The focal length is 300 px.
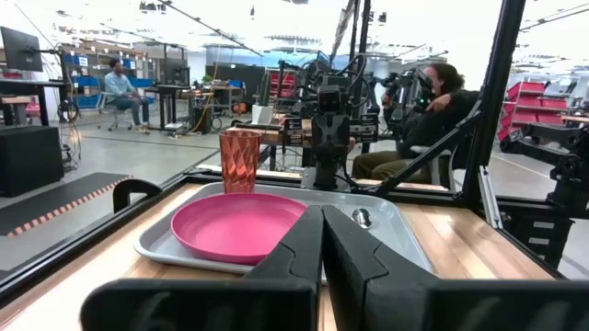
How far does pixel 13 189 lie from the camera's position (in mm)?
2663

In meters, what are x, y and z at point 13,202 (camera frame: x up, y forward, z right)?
(-0.303, 2.561, -2.460)

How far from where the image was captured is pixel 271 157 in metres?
2.710

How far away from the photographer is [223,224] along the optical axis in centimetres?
56.0

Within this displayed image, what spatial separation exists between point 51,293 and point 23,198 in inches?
124.30

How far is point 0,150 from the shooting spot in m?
2.570

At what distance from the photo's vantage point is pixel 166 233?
0.515 m

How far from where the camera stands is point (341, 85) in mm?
630

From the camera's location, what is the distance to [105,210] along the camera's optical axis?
255.7cm

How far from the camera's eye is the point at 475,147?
704 millimetres

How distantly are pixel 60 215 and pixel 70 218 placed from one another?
102mm

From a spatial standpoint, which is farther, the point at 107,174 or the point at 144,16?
the point at 144,16

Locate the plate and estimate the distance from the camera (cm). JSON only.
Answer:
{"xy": [236, 225], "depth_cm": 56.0}

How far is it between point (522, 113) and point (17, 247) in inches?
290.94

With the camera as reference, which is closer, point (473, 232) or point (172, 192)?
point (473, 232)

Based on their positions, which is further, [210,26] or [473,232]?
[210,26]

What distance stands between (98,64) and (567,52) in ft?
25.525

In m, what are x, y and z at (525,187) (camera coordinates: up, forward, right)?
(-0.227, 3.484, 2.711)
